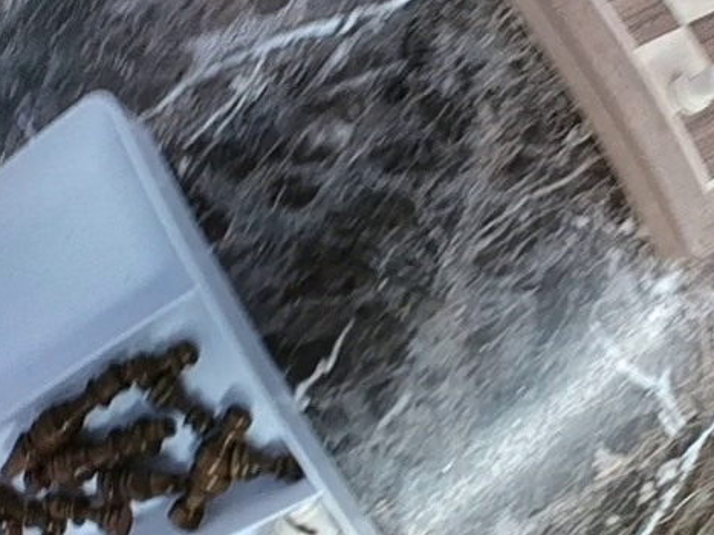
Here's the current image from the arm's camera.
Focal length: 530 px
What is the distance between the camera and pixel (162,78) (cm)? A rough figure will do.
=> 20 cm
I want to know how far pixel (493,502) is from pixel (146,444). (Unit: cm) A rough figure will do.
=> 14 cm
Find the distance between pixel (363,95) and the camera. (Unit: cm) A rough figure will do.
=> 20 cm
